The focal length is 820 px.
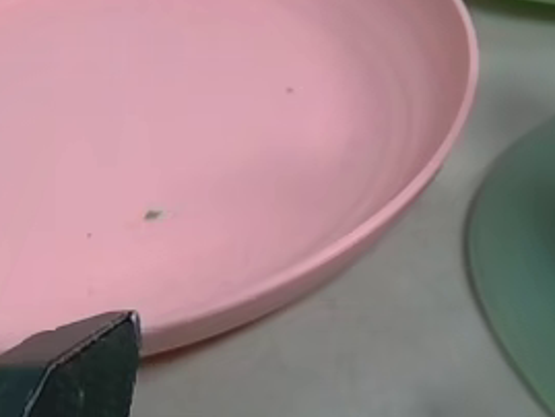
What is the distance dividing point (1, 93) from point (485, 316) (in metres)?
0.146

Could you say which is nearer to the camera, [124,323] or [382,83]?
[124,323]

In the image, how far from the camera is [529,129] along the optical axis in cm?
21.2

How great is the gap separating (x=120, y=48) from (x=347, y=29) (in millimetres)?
66

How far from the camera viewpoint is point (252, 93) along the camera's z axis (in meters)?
0.226

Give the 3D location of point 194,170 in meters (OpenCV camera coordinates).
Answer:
(-0.020, -0.009, 0.205)

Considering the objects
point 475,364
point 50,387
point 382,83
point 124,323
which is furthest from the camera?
point 382,83

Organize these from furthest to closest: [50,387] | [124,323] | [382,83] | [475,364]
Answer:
[382,83]
[475,364]
[124,323]
[50,387]

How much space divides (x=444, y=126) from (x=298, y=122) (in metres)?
0.044

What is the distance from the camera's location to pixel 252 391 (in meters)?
0.159

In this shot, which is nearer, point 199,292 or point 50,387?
point 50,387

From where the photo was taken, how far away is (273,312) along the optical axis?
173mm

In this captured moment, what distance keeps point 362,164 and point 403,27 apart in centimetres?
5.1

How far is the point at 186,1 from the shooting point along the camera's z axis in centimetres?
25.8

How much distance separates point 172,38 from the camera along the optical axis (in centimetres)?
24.6

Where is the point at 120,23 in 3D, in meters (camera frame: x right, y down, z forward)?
(-0.047, -0.055, 0.252)

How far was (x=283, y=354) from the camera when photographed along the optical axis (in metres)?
0.165

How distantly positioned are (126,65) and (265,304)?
0.360 feet

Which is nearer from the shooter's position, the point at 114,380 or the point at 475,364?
the point at 114,380

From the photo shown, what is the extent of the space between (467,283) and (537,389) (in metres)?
0.030

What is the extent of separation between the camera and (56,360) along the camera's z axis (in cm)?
8.1

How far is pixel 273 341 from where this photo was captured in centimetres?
16.8

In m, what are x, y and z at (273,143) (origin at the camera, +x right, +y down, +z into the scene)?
(-0.001, -0.016, 0.211)
